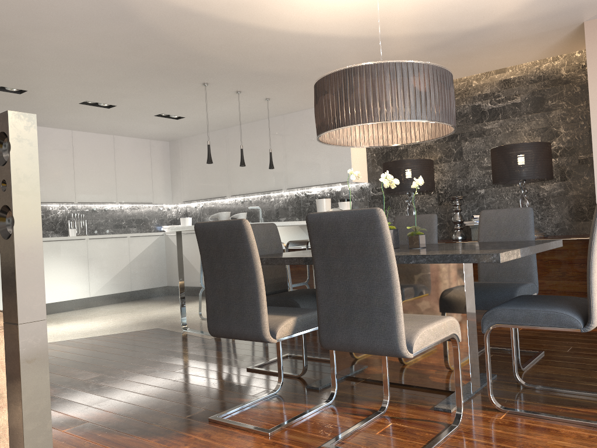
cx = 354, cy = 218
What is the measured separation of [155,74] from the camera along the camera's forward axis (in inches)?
198

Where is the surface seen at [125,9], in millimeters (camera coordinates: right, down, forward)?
(-1591, -1453, 3563)

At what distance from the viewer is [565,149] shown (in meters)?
5.31

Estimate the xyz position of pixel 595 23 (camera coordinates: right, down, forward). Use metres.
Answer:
(1.99, -1.62, 4.25)

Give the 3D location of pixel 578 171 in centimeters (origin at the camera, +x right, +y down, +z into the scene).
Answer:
(228, -49, 525)

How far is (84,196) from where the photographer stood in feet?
24.0

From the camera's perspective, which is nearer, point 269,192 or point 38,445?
point 38,445

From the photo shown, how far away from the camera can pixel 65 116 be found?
21.1 ft

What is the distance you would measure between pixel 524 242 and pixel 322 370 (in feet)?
4.91

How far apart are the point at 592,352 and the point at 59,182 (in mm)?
6873

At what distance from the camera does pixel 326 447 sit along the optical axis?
208cm

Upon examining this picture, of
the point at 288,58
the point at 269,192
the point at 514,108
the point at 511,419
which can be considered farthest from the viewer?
the point at 269,192

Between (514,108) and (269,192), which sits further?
(269,192)

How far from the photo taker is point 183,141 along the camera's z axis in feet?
27.3

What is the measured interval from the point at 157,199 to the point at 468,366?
6.90 metres

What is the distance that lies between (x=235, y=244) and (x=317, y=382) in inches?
43.4

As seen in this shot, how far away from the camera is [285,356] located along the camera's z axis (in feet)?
12.0

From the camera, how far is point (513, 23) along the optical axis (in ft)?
13.9

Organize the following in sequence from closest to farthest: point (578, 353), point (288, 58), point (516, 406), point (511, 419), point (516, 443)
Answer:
point (516, 443), point (511, 419), point (516, 406), point (578, 353), point (288, 58)

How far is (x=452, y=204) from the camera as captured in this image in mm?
5673

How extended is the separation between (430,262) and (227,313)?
3.21 ft

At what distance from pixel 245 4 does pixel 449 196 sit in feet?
11.0

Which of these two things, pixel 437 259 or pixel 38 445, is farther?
pixel 437 259
